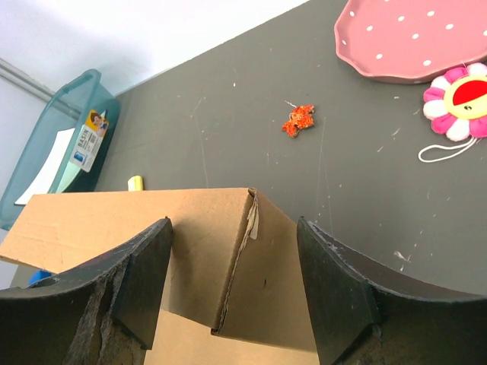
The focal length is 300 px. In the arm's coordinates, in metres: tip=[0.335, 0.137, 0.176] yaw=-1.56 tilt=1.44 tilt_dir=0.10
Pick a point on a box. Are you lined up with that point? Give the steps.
Box: at (233, 281)
Going straight down, the gripper lands at: (236, 225)
Error right in the picture ≈ 0.007 m
Error up in the picture ≈ -0.031 m
Picture right, in the arm's axes = (cos(yaw), sin(yaw)) = (cos(-1.56), sin(-1.56)) = (0.011, -1.000)
Picture up, in the arm's axes = (-sin(yaw), cos(yaw)) = (1.000, 0.011)
Move = error right * picture right + error up * picture up = 0.007 * (0.011, -1.000) + (-0.031) * (1.000, 0.011) = (-0.031, -0.007) m
New position = tip + move = (0.335, 0.137) + (-0.031, -0.007) = (0.304, 0.130) m
Length of the move = sqrt((-0.031)^2 + (-0.007)^2) = 0.032 m
Lined up (within 0.02 m)? 0.032 >= 0.02, so no
